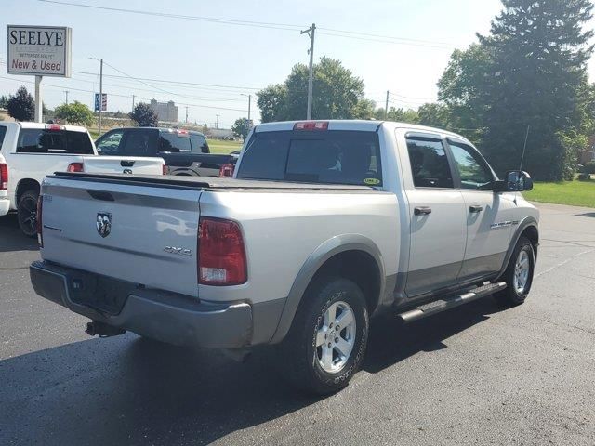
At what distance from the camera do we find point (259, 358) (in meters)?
4.69

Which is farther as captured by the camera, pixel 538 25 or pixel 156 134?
pixel 538 25

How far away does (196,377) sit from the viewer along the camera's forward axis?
4312mm

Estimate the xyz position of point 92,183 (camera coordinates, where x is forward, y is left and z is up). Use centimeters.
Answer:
(385, 139, 27)

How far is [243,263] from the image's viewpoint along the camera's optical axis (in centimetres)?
324

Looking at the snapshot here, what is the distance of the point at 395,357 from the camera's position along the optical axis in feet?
16.2

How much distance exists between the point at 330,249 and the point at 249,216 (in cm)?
75

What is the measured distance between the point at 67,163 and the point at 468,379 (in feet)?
25.6

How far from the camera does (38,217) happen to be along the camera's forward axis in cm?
435

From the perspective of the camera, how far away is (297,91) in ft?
261

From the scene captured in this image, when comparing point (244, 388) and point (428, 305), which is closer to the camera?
point (244, 388)

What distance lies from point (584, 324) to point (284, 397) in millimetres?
3892

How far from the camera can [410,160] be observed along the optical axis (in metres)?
4.87

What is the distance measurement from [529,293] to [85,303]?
5918mm

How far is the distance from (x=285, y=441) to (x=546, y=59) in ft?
159

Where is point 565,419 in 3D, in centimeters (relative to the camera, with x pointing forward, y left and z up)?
(386, -182, -134)

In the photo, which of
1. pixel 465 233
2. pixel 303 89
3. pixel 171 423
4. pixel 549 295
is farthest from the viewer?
pixel 303 89

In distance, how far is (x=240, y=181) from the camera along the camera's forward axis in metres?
4.22

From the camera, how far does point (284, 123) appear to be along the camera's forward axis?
537 centimetres

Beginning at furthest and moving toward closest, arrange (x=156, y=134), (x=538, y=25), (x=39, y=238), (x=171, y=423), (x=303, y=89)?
(x=303, y=89) → (x=538, y=25) → (x=156, y=134) → (x=39, y=238) → (x=171, y=423)

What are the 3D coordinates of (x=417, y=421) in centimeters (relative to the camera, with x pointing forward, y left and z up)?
(373, -79, -130)

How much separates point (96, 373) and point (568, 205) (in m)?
24.3

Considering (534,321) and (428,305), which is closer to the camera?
(428,305)
